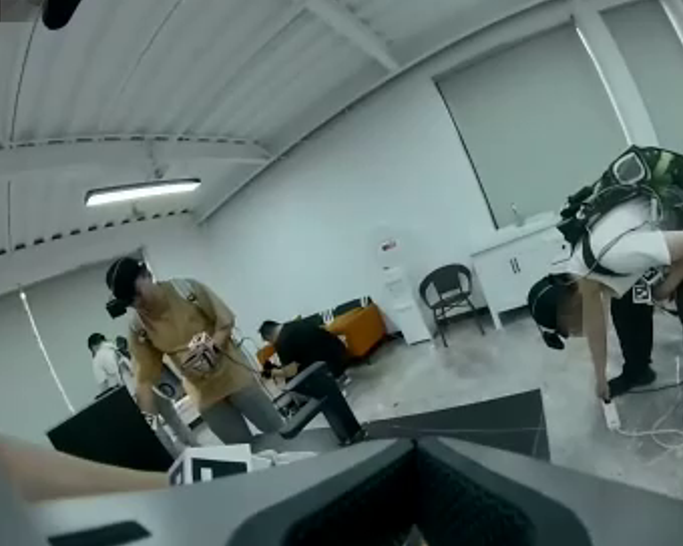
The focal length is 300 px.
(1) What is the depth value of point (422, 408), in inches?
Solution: 74.4 inches
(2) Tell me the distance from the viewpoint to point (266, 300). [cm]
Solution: 461.1 centimeters
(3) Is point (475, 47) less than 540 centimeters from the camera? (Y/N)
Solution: Y
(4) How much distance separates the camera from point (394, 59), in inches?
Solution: 104.5 inches
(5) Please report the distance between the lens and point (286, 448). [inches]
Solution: 27.7 inches
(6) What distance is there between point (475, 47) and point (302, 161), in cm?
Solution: 236.2 centimeters
